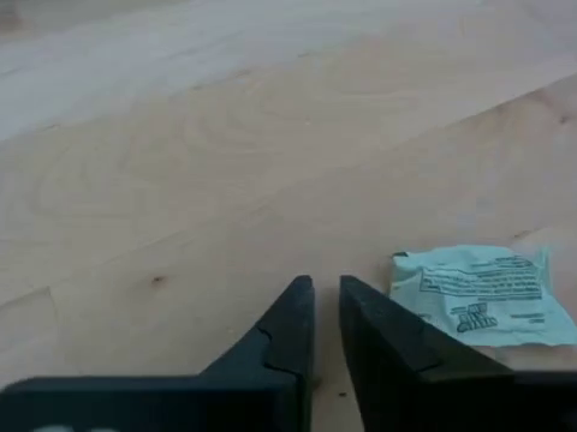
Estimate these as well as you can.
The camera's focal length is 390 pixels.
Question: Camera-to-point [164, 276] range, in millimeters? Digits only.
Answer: 107

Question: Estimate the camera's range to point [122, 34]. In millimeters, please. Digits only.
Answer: 138

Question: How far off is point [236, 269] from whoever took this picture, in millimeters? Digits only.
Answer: 110

